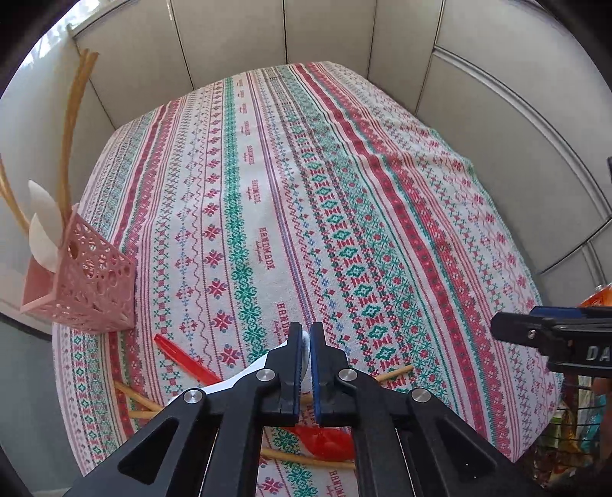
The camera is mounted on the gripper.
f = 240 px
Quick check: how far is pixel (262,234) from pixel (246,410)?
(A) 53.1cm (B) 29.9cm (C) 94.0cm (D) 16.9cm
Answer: D
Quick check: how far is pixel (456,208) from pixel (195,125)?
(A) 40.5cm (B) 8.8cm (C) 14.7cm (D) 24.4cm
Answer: A
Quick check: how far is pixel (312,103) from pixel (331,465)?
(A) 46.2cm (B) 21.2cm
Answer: A
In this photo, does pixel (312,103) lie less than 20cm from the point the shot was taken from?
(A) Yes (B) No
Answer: B
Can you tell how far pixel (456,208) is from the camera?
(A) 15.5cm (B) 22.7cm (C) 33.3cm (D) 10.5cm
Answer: B
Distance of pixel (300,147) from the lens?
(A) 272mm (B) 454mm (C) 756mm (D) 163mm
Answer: A
